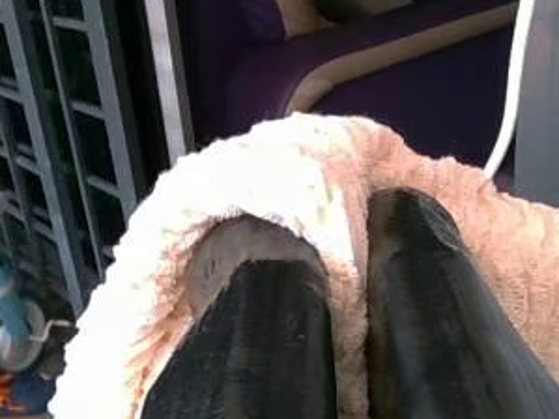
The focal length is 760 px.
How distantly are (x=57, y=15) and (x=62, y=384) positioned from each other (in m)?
1.096

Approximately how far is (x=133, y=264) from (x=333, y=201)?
33mm

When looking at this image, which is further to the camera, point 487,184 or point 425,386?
point 487,184

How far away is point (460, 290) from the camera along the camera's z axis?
70mm

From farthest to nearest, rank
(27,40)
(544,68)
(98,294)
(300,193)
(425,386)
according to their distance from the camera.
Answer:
(27,40), (544,68), (98,294), (300,193), (425,386)

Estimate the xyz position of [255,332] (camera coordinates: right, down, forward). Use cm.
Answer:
(-0.2, 1.1, 6.8)

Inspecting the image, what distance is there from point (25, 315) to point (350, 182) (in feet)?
4.710

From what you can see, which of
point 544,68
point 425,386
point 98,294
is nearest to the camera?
point 425,386

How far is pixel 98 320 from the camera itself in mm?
107

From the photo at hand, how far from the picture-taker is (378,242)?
0.269ft

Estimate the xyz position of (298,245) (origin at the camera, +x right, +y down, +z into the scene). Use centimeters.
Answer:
(0.2, 0.4, 8.2)

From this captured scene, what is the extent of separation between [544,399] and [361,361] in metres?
0.019

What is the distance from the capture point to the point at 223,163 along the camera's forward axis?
0.094 metres

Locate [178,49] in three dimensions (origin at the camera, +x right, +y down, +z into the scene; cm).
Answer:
(-15.7, -24.8, 116.2)

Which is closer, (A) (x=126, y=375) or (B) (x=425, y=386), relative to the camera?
(B) (x=425, y=386)

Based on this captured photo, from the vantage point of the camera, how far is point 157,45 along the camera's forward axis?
1152 mm

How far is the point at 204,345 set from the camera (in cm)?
6.9

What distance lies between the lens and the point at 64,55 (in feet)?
3.793

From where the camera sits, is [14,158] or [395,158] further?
[14,158]

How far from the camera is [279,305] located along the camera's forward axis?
70 mm

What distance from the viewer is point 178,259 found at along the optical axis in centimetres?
9.6

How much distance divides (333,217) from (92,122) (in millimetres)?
1178

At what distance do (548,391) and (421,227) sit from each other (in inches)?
0.91
